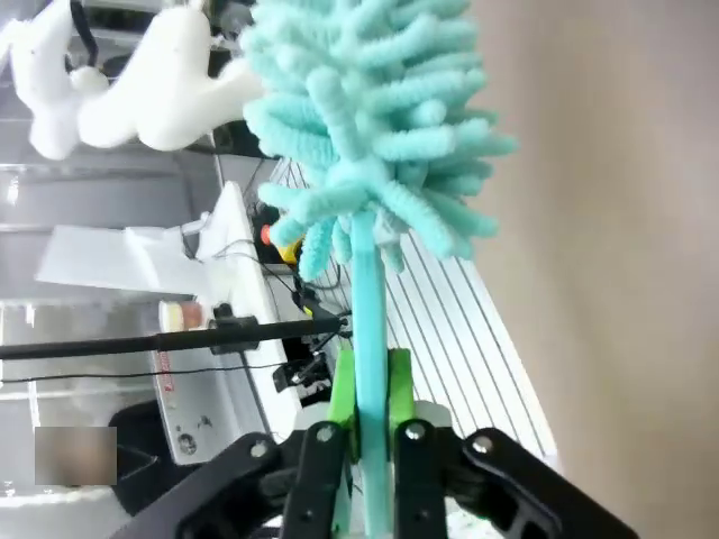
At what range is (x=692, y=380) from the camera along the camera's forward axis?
0.216 metres

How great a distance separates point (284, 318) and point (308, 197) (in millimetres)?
802

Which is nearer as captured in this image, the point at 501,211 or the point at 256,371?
the point at 501,211

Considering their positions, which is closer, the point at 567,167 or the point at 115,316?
the point at 567,167

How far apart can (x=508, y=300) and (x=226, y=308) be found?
2.592 feet

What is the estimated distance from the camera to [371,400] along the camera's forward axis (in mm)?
117

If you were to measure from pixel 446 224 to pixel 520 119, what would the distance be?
0.292 m

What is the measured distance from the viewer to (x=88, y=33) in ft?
1.683

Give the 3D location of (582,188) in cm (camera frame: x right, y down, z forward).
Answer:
(18.0, -7.3, 28.8)

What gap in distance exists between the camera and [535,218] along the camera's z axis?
0.326m

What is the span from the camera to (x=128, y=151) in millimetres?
3622

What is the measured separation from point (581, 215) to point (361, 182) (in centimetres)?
26.4

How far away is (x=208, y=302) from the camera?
1.037m

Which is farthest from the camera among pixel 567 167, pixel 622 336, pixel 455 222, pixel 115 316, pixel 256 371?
pixel 115 316

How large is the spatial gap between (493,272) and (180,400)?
81.8 cm

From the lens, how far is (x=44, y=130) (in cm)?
58.8

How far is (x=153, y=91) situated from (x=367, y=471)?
1.986 feet

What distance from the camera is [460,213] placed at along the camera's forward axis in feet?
0.358

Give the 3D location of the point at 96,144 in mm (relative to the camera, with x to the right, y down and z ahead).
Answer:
(-518, -264, 651)

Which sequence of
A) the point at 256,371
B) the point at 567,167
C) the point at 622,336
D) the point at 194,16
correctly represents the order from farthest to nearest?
the point at 256,371 > the point at 194,16 > the point at 567,167 > the point at 622,336

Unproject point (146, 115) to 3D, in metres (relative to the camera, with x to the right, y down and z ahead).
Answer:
(-0.320, -0.245, 0.518)

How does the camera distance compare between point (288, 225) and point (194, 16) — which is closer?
point (288, 225)

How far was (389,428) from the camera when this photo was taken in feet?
0.366
